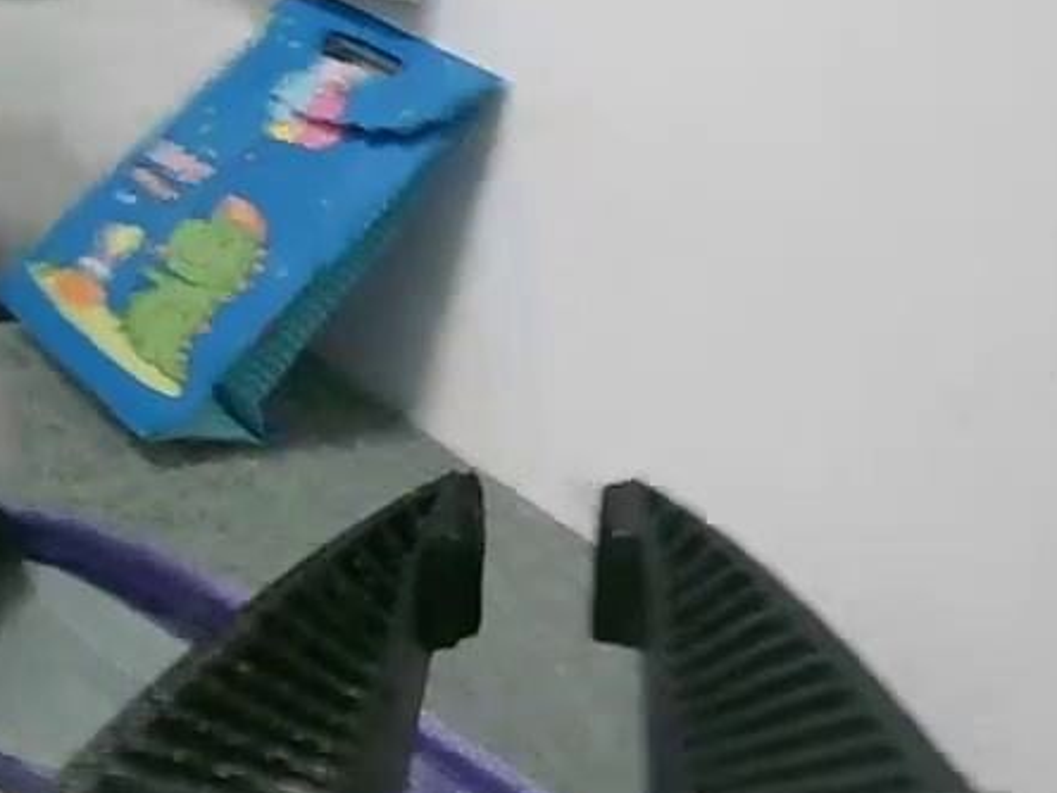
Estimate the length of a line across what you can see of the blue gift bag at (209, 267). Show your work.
Real span ≈ 28.7 cm
Endpoints: (94, 392), (417, 42)
Span in the image = √((417 - 94)² + (392 - 42)²) = 476 px
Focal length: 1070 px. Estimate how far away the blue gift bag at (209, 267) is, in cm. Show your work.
Distance = focal length × real span / span in the image = 1070 × 28.7 / 476 = 64.5 cm
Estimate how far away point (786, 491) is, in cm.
50.1
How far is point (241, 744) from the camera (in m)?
0.08
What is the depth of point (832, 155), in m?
0.50
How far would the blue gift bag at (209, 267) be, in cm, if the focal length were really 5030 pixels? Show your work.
Distance = focal length × real span / span in the image = 5030 × 28.7 / 476 = 303.3 cm
